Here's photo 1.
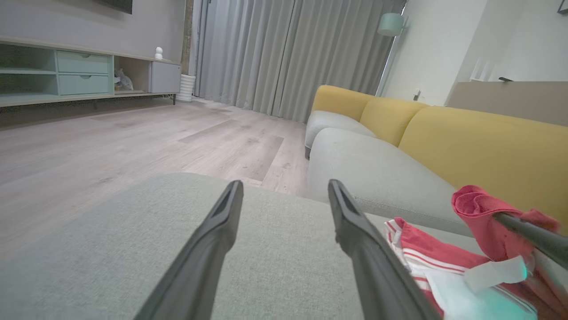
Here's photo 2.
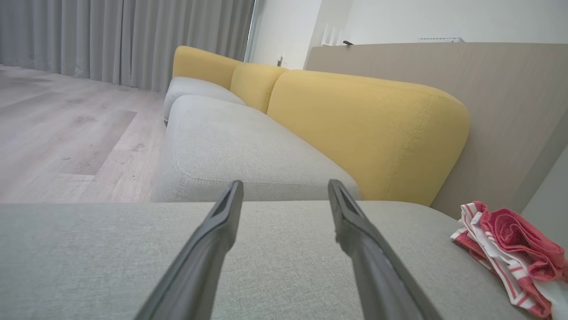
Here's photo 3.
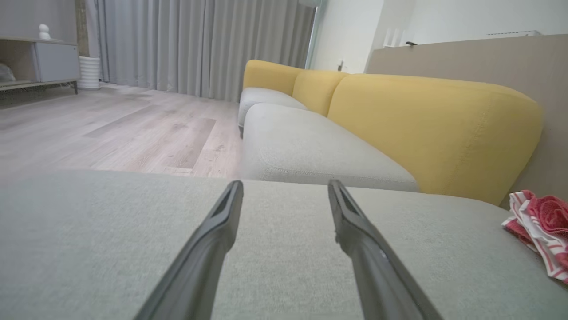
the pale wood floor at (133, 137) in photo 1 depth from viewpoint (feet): 5
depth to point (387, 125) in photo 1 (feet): 6
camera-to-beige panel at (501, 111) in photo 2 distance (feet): 2
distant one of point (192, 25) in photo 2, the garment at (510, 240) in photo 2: point (192, 25) in photo 2
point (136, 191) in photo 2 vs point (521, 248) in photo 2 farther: point (136, 191) in photo 2
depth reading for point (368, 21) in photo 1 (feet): 10
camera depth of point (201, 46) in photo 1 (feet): 11
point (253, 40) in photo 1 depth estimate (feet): 11
